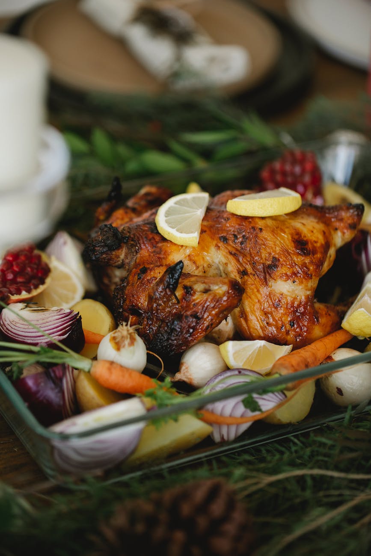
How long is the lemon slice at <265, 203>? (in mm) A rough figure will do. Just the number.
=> 60
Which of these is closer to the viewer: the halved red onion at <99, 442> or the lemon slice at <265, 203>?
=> halved red onion
